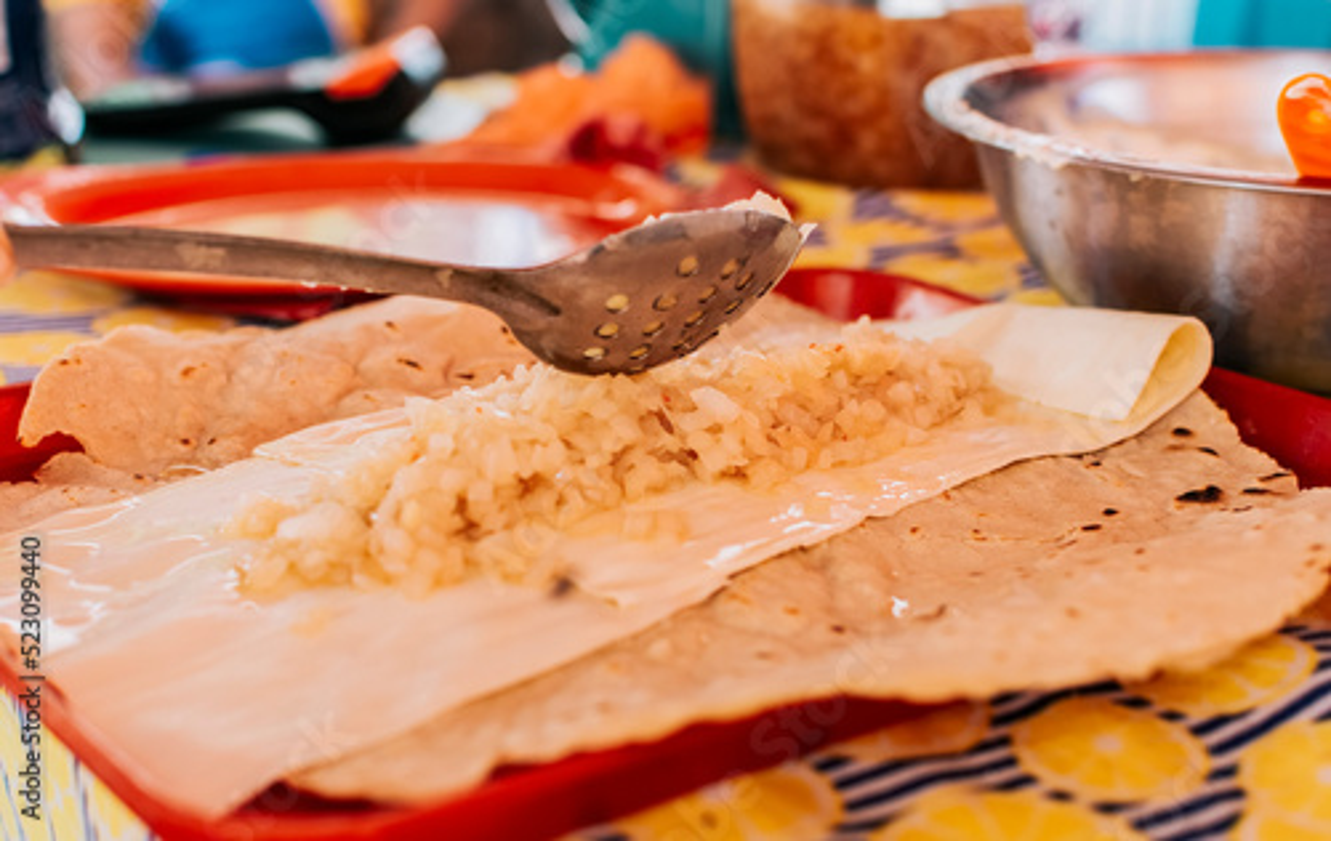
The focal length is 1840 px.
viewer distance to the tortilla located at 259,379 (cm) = 62.4
